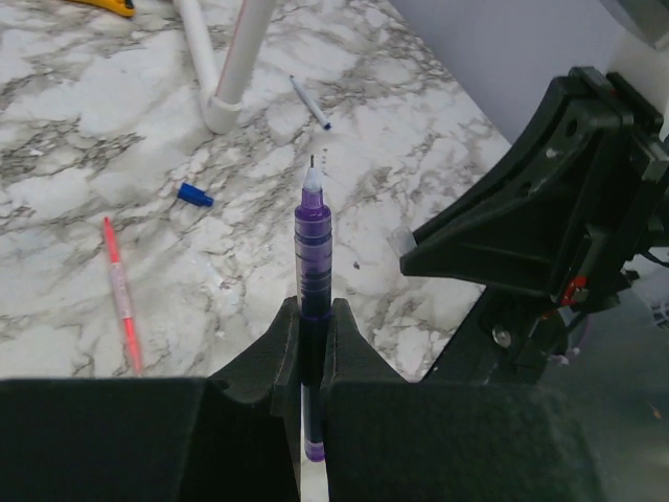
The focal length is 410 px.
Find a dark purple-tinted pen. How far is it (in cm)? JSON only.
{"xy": [312, 213], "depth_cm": 10.0}
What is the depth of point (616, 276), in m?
0.196
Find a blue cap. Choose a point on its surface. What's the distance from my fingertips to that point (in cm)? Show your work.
Where the fingertips would meet: at (319, 308), depth ≈ 14.9 cm
Blue cap: at (189, 194), depth ≈ 39.2 cm
Ahead = object depth - fingertip depth = 39.2 - 14.9 = 24.3 cm
Right of the fingertips ≈ -13.5 cm
Down from the fingertips ≈ -7.8 cm
Straight-line distance = √(ahead² + right² + down²) = √(24.3² + (-13.5)² + (-7.8)²) = 28.9 cm
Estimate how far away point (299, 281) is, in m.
0.113
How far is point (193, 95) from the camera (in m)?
0.453
